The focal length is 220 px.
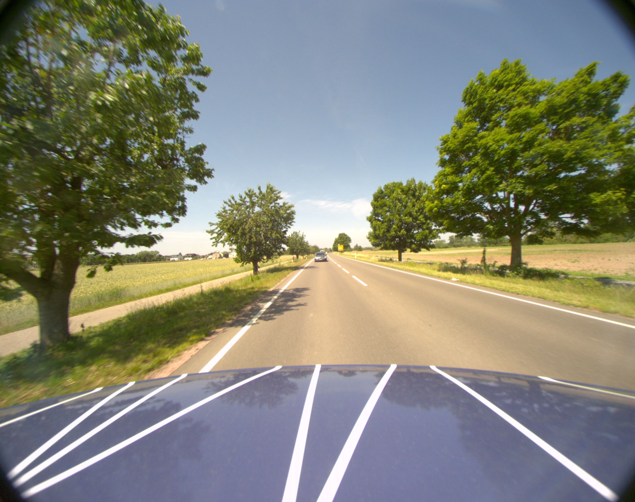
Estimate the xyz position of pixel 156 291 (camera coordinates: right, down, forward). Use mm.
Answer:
(-12000, 2781, 16521)

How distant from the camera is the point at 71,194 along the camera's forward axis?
4.81 meters

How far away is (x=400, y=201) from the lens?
24437mm

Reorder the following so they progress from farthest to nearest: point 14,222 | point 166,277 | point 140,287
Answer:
point 166,277 → point 140,287 → point 14,222

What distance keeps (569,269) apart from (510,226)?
14.7 metres

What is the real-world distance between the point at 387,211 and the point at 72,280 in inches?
969

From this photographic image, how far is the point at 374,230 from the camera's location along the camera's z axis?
26514 mm

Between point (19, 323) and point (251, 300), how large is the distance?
32.6 ft

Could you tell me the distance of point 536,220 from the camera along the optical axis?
9083 millimetres

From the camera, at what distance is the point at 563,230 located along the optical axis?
10.9 meters

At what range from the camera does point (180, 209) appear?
5.59 m

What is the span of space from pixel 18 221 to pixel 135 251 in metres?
1.85

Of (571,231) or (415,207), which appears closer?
(571,231)

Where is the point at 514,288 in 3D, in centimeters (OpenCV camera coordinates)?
(740, 132, 841)

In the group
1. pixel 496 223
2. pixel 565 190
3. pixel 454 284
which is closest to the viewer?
pixel 565 190

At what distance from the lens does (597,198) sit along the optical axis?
7.97 m

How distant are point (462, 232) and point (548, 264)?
655 inches

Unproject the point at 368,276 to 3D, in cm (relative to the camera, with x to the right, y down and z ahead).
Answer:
(305, 141, 1369)

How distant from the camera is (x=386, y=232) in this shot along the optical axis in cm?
2469

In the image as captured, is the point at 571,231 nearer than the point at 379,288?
No

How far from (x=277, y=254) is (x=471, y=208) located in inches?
586

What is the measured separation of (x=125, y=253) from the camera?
12.8ft
